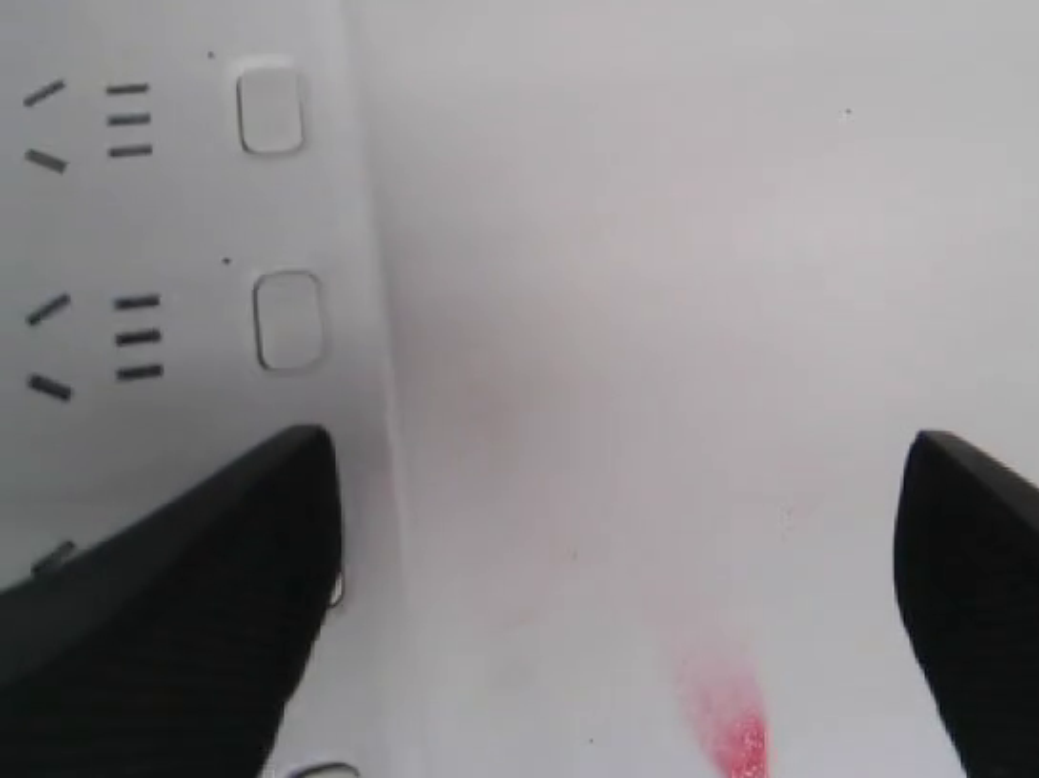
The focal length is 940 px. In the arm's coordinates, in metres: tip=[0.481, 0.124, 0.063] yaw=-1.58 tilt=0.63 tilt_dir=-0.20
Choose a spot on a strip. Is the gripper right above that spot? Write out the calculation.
Strip: pixel (174, 208)
Going straight down, the gripper lands at: (554, 536)
Offset right in the picture ~ -0.075 m
Offset up in the picture ~ 0.057 m
Picture right, in the arm's axes = (cos(yaw), sin(yaw)) = (cos(-1.58), sin(-1.58)) = (-0.009, -1.000)
Picture up, in the arm's axes = (-sin(yaw), cos(yaw)) = (1.000, -0.009)
Move = offset right * picture right + offset up * picture up = -0.075 * (-0.009, -1.000) + 0.057 * (1.000, -0.009) = (0.058, 0.074) m
New position = tip + move = (0.481, 0.124) + (0.058, 0.074) = (0.539, 0.198) m
Distance to move = sqrt(0.058**2 + 0.074**2) = 0.094 m
Lined up (within 0.02 m)? 0.094 >= 0.02, so no
